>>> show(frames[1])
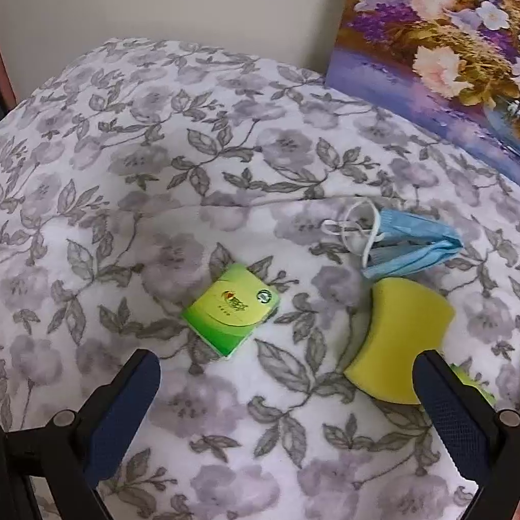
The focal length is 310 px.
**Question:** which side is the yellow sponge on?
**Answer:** right

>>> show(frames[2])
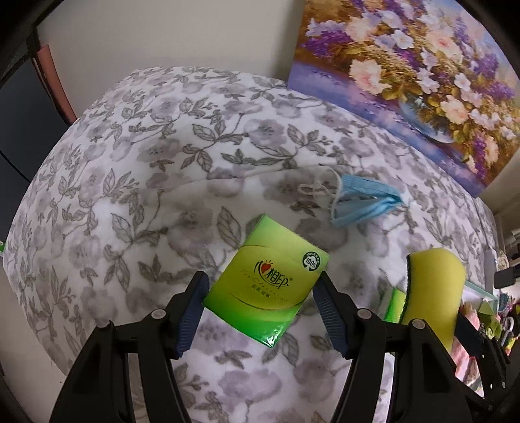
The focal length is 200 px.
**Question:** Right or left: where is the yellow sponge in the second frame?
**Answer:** right

